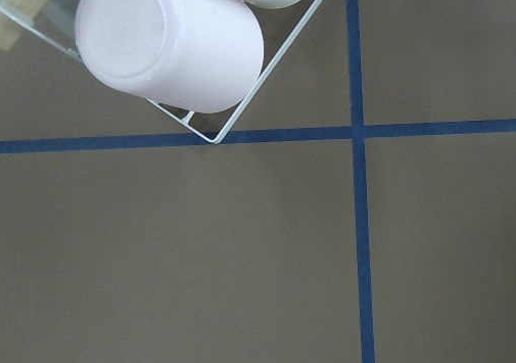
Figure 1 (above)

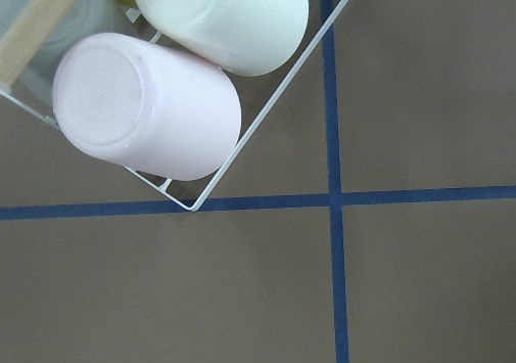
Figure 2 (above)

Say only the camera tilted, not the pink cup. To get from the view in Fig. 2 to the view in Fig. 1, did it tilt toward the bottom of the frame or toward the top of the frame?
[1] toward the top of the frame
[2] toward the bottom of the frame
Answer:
[2] toward the bottom of the frame
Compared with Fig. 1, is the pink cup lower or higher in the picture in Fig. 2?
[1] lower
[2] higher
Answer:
[1] lower
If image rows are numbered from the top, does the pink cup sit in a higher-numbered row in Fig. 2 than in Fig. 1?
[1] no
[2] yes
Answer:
[2] yes
